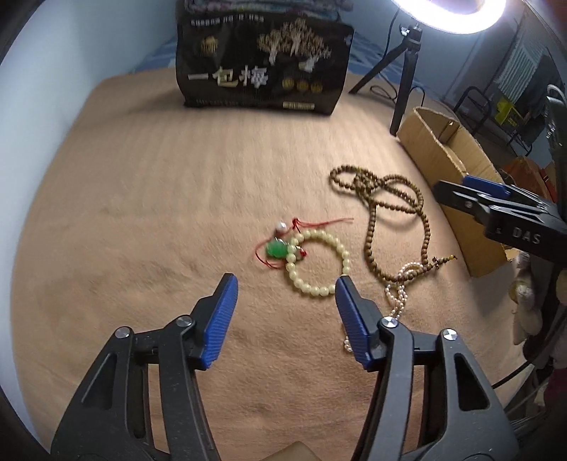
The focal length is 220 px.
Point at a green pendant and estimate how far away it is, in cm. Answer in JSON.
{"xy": [276, 248], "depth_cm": 18.6}
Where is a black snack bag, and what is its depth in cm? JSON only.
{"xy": [235, 58], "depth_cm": 22.2}
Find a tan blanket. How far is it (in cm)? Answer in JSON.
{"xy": [156, 197], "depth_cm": 19.4}
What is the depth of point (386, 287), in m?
0.182
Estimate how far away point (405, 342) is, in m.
0.061
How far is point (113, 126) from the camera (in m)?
0.238
